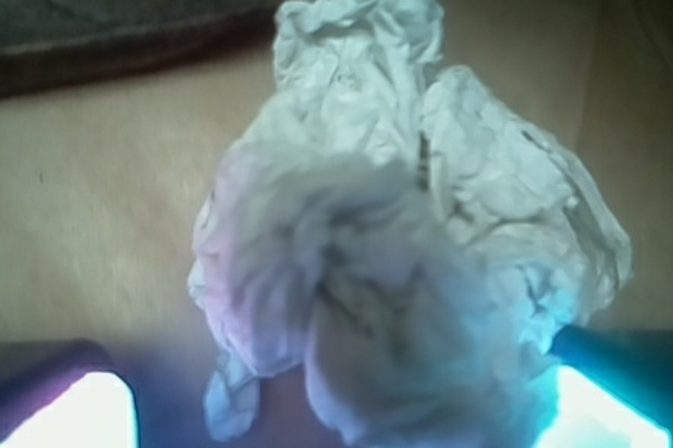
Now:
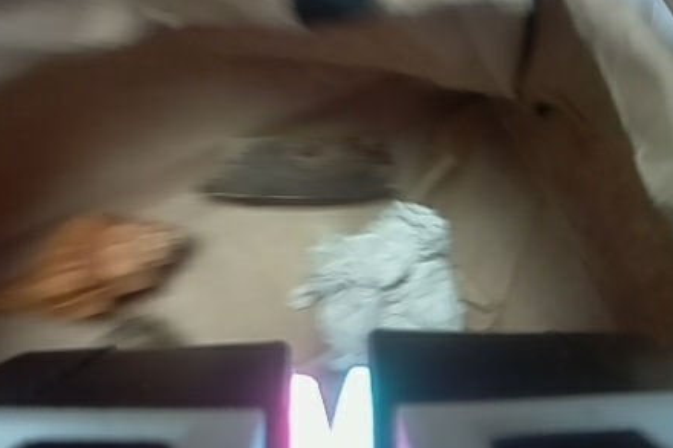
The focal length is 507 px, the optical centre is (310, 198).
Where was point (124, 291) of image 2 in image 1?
out of view
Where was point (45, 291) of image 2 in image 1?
out of view
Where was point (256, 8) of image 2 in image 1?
out of view
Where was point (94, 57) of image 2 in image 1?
out of view
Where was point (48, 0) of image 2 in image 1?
out of view
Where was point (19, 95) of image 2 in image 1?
out of view
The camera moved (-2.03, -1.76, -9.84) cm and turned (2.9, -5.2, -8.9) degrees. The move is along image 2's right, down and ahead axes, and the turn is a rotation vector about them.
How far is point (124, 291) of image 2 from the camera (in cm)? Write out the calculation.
In image 1: out of view, so can't triangulate
Depth ≈ 16.3 cm
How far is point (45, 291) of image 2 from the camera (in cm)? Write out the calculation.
In image 1: out of view, so can't triangulate
Depth ≈ 15.7 cm
